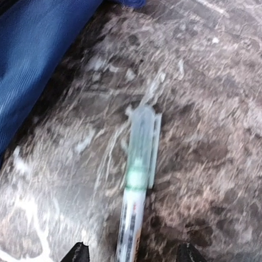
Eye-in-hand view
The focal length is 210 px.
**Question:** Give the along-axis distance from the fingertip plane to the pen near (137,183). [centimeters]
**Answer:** Close to 2.7 centimeters.

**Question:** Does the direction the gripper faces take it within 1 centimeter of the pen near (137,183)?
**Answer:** No

